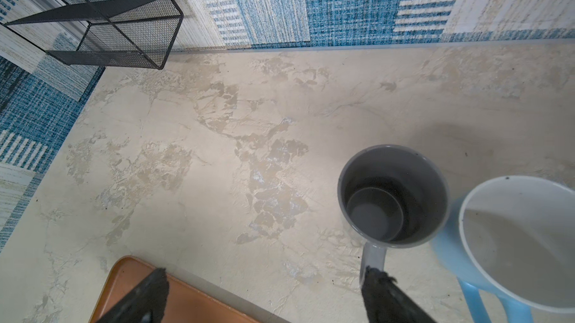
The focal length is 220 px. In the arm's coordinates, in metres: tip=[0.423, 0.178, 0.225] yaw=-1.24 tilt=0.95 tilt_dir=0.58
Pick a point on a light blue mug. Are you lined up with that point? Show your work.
Light blue mug: pixel (503, 242)
Going straight down, the gripper lands at: (316, 274)
Offset right in the image ≈ 0.193 m
Offset up in the image ≈ 0.028 m
Image right, in the arm's axes = (cos(yaw), sin(yaw)) = (cos(-1.24), sin(-1.24)) = (0.325, -0.946)
Image up, in the arm's axes = (-sin(yaw), cos(yaw)) = (0.946, 0.325)
Move = offset right × image right + offset up × image up = 0.193 × (0.325, -0.946) + 0.028 × (0.946, 0.325) = (0.089, -0.173) m
New position = tip + move = (0.423, 0.178) + (0.089, -0.173) = (0.512, 0.005) m
Distance to move = √(0.089² + (-0.173)²) = 0.195 m
Lined up (within 0.02 m)? 0.195 ≥ 0.02, so no
